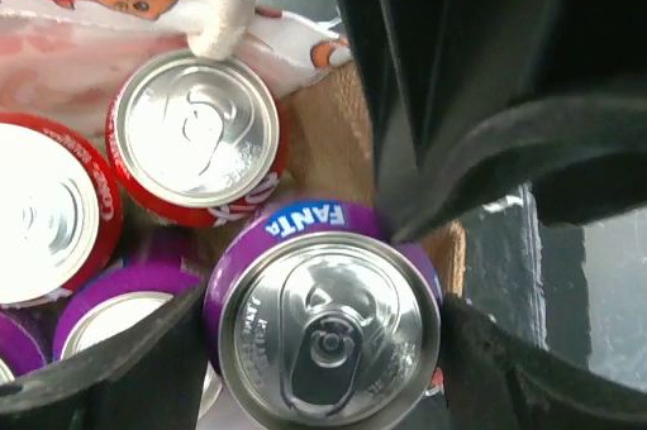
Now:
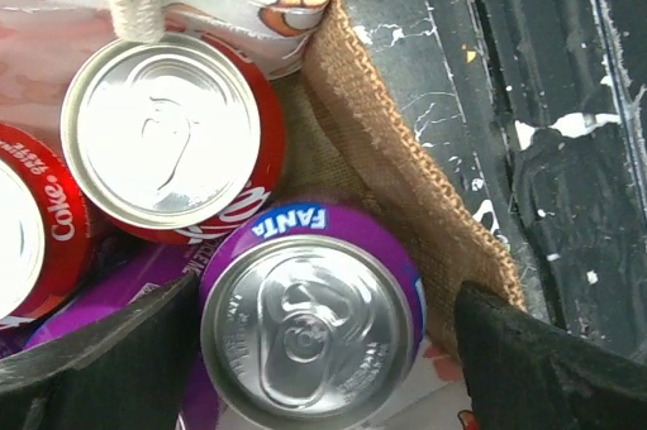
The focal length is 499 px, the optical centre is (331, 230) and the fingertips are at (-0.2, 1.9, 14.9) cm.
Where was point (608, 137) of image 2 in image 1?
[513, 214]
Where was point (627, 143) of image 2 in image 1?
[525, 221]
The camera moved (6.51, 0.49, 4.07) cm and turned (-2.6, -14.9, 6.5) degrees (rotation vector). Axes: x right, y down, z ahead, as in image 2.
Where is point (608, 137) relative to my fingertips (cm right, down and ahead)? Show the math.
Same point in image 1: (513, 214)
Lens distortion: small
Corrected for the turn = (513, 214) rotated by (2.6, 14.9, -6.5) degrees = (675, 155)
Shift in x = 675 - 608 = 67 px
Pixels from centre = 675 - 331 = 344 px
Depth = (focal length * move right - pixels from centre * move ahead) / shift = (499 * 6.51 - 344 * 4.07) / 67 = (3248.49 - 1400.08) / 67 = 1848.41 / 67 = 27.6 cm
Right of the camera: about 15.5 cm
Down from the camera: about -5.2 cm
Offset = (right, down, depth) - fingertips = (15.5, -5.2, 27.6) - (-0.2, 1.9, 14.9) = (15.7, -7.1, 12.7) cm
Would closing now pinch that exact spot? no
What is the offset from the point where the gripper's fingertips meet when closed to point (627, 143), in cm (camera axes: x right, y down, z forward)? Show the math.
Same point in image 1: (525, 221)
Lens distortion: small
Corrected for the turn = (525, 221) rotated by (2.6, 14.9, -6.5) degrees = (692, 162)
Shift in x = 692 - 627 = 65 px
Pixels from centre = 692 - 331 = 361 px
Depth = (focal length * move right - pixels from centre * move ahead) / shift = (499 * 6.51 - 361 * 4.07) / 65 = (3248.49 - 1469.27) / 65 = 1779.22 / 65 = 27.4 cm
Right of the camera: about 16.5 cm
Down from the camera: about -4.9 cm
Offset = (right, down, depth) - fingertips = (16.5, -4.9, 27.4) - (-0.2, 1.9, 14.9) = (16.7, -6.8, 12.5) cm
Would closing now pinch that exact spot? no
